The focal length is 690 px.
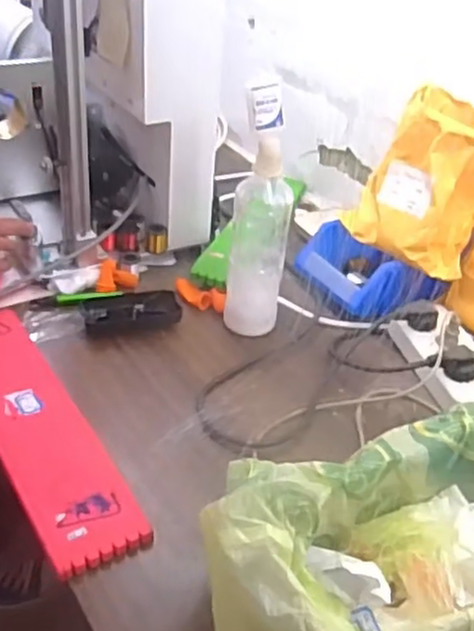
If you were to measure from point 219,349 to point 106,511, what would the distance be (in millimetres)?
250

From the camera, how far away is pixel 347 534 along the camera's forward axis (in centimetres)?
51.2

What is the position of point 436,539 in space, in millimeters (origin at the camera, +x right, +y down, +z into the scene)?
(147, 166, 501)

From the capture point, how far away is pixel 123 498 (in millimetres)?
572

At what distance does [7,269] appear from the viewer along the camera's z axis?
0.805m

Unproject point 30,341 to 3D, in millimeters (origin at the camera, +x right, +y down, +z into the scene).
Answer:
(-219, 29, 731)

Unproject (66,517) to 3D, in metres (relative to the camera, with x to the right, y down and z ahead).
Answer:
(-0.137, 0.163, 0.551)

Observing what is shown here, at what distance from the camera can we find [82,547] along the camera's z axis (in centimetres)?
53.0

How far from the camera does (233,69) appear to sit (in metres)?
1.128

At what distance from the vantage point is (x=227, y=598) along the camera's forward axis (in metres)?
0.467

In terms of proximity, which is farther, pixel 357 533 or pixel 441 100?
pixel 441 100

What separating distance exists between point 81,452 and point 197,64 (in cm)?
46.1

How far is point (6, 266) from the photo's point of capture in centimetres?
80.3

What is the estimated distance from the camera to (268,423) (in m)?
0.657

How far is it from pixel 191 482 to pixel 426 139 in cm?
45.5

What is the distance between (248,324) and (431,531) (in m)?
0.333

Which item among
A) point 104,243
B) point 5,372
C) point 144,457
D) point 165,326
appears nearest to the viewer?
point 144,457

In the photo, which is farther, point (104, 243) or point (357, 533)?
point (104, 243)

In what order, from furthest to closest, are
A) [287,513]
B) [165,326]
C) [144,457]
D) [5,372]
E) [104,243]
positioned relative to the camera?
[104,243] → [165,326] → [5,372] → [144,457] → [287,513]

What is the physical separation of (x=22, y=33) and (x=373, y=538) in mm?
986

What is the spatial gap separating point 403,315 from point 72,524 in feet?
1.384

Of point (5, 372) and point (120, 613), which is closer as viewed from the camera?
point (120, 613)

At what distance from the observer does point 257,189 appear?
69.9 cm
